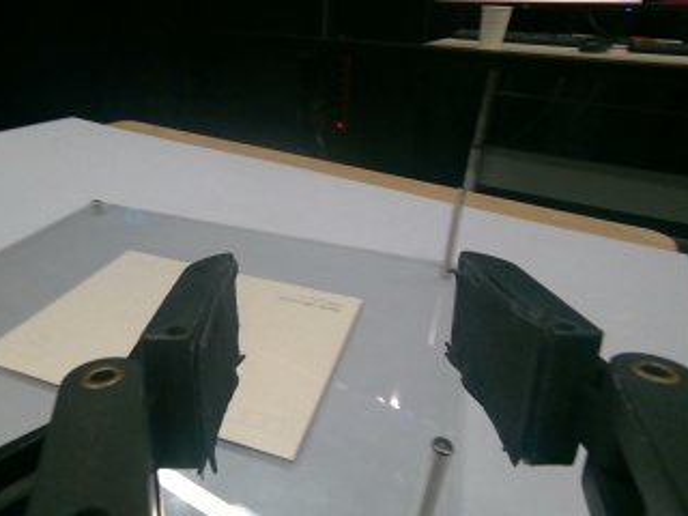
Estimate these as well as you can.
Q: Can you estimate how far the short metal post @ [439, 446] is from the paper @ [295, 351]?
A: The distance is about 9.2 centimeters.
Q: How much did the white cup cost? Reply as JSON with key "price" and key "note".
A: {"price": null, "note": "The price can't be told from the photo."}
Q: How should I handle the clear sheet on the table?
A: Lift it gently by its edges with both hands to avoid scratching or cracking it.
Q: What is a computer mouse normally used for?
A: It is used to move the pointer and click on things on a computer screen.
